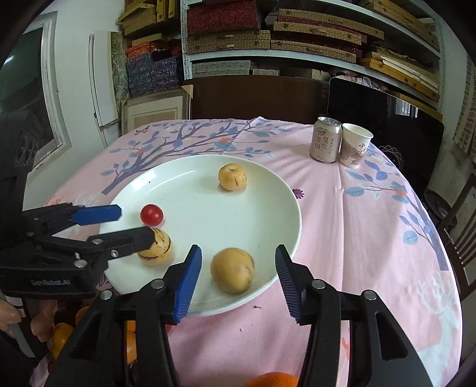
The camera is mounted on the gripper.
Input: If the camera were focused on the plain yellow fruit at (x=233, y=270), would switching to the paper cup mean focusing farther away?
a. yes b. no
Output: a. yes
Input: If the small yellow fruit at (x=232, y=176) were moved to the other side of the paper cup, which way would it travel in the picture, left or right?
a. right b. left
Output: a. right
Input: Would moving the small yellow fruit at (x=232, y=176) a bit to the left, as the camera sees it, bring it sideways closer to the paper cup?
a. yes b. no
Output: b. no
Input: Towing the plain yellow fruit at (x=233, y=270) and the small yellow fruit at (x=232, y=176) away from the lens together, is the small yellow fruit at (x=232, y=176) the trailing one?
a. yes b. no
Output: b. no
